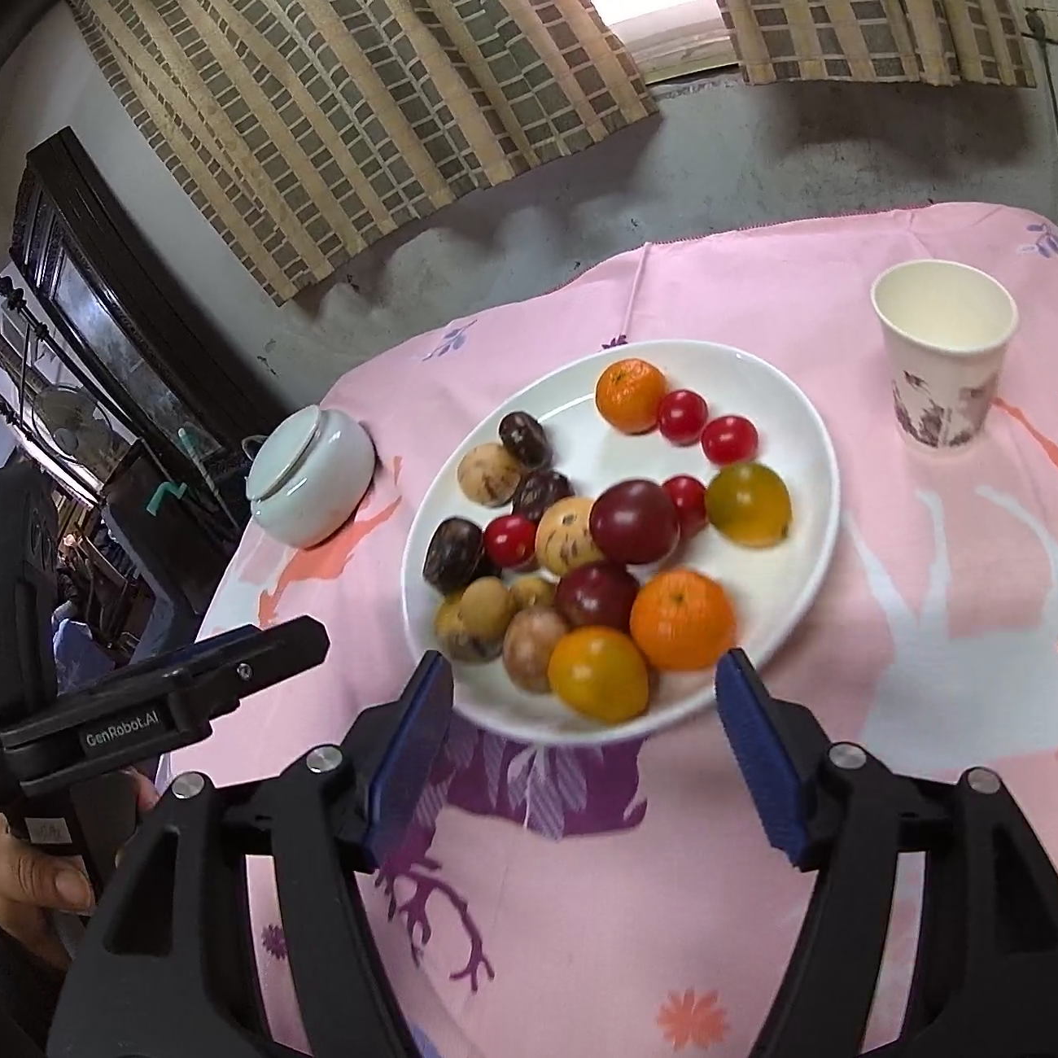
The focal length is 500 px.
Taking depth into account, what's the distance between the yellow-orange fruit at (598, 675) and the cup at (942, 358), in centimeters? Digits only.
19.2
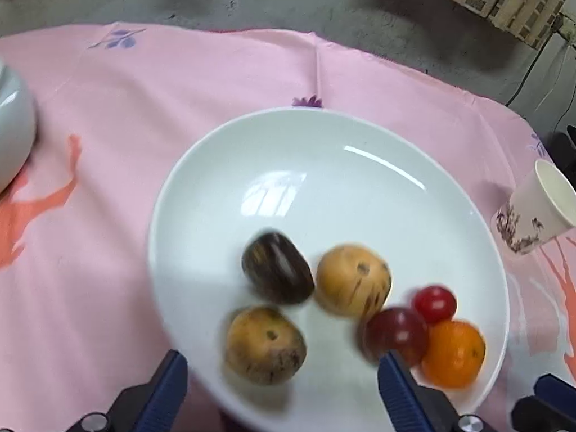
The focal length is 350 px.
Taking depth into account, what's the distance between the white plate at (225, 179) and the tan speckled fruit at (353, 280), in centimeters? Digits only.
11.1
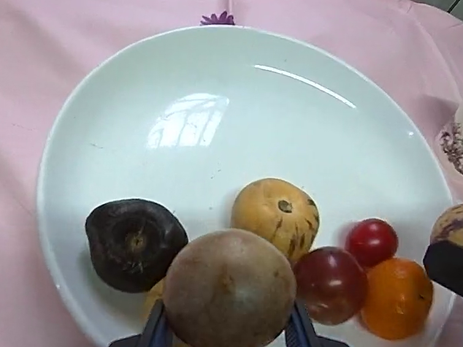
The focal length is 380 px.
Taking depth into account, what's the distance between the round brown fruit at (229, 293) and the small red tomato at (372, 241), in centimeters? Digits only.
12.7
